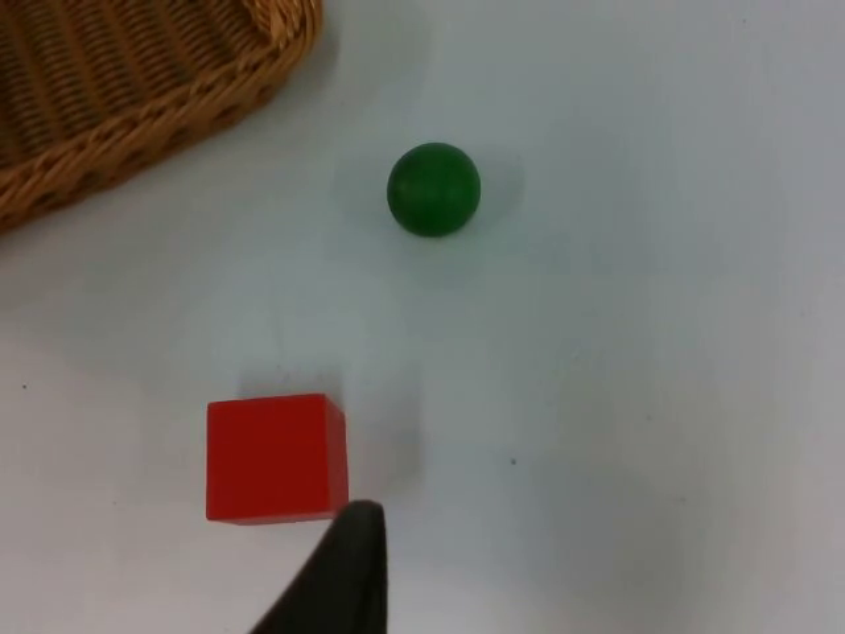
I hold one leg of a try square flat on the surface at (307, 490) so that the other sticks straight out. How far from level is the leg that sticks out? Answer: ~89°
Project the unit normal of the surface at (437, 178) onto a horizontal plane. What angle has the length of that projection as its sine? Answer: ~9°
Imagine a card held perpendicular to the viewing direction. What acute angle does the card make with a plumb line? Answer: ~71°
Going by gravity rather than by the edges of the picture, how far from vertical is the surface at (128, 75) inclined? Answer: ~89°
